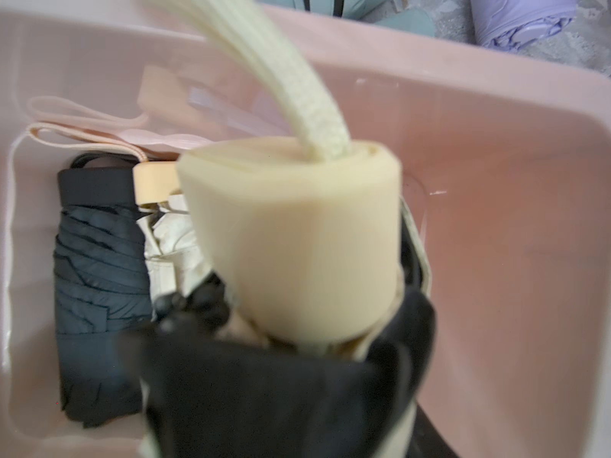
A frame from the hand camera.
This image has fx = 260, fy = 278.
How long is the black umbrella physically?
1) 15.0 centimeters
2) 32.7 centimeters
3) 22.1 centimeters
1) 15.0 centimeters

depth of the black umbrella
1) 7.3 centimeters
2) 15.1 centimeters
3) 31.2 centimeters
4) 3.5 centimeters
2) 15.1 centimeters

